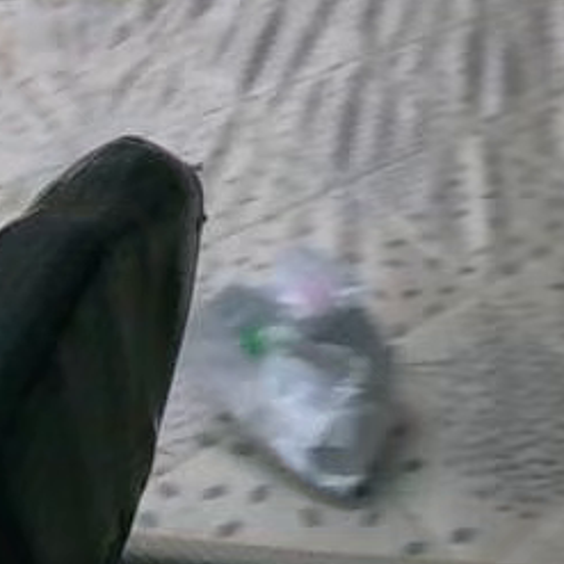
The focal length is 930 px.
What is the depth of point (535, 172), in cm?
50.9
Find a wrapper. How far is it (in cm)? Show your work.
Position in the image: (295, 368)
Edge pixels: (227, 285), (387, 445)
Apparent span = sqrt((387 - 227)**2 + (445 - 285)**2) = 226 px
Real span ~ 8.2 cm
Distance = focal length * real span / apparent span = 930 * 8.2 / 226 = 33.7 cm
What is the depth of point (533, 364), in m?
0.395
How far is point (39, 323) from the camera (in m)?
0.064
